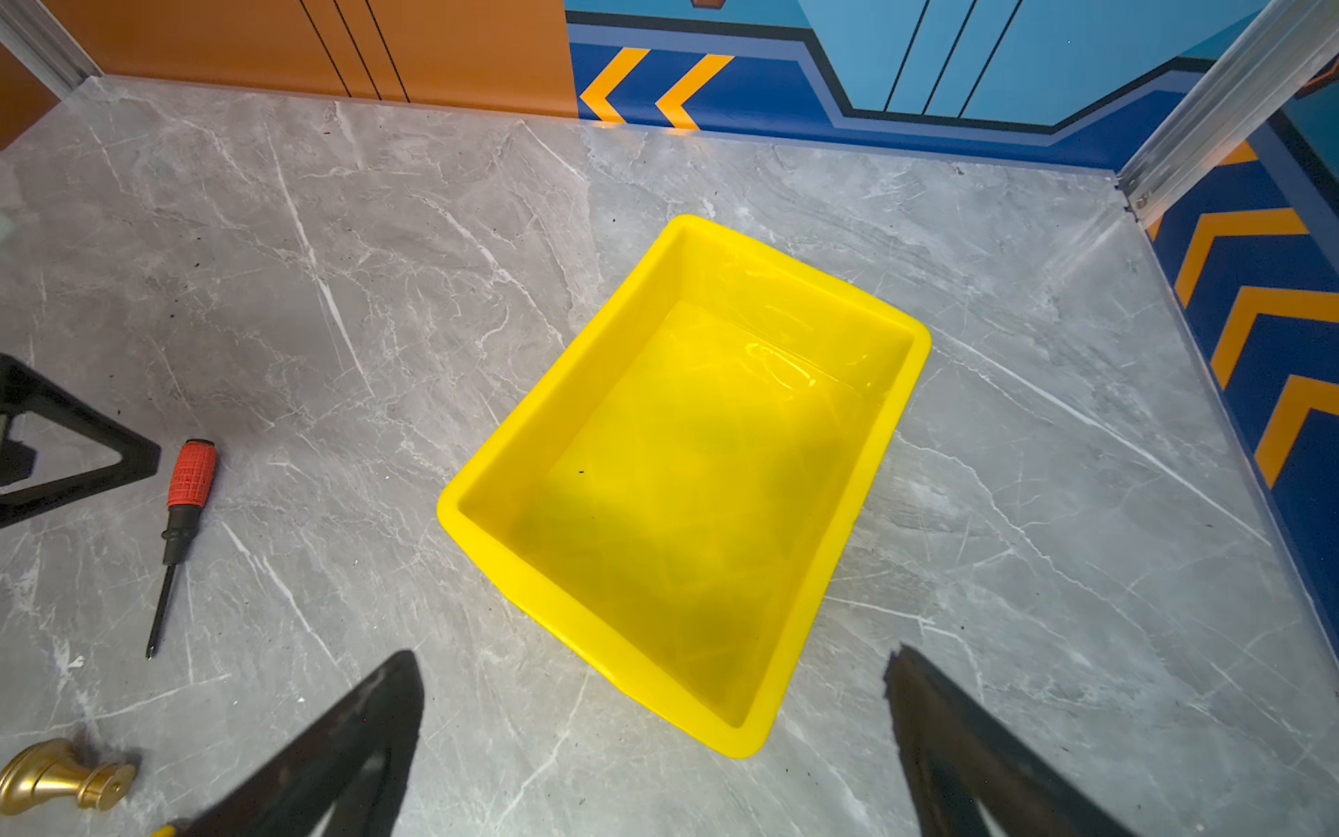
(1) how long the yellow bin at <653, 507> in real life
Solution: 24.6 centimeters.
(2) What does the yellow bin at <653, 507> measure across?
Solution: 17.5 centimeters.
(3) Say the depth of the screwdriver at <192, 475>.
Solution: 30.3 centimeters.
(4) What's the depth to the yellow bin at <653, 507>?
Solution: 30.4 centimeters.
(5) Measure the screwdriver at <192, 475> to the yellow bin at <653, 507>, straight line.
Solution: 29.7 centimeters.
